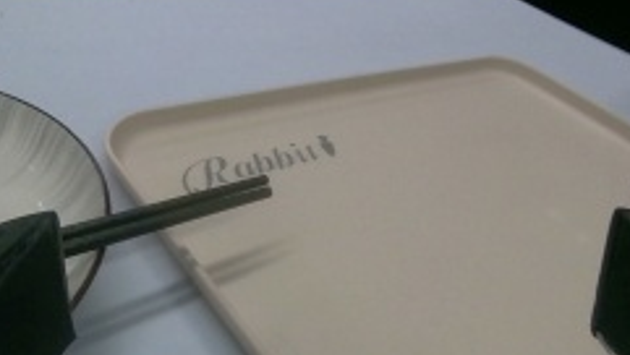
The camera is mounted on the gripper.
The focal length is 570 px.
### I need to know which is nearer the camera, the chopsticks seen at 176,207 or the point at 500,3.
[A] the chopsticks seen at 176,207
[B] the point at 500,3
[A] the chopsticks seen at 176,207

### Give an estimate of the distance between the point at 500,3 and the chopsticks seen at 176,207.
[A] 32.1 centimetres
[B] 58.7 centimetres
[B] 58.7 centimetres

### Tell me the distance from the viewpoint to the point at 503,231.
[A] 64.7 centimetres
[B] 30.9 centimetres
[B] 30.9 centimetres

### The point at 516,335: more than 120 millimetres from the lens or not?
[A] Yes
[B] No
[A] Yes

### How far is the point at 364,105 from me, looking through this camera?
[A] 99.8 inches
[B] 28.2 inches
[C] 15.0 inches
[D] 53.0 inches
[C] 15.0 inches

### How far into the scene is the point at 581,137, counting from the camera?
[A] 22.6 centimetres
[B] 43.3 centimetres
[B] 43.3 centimetres

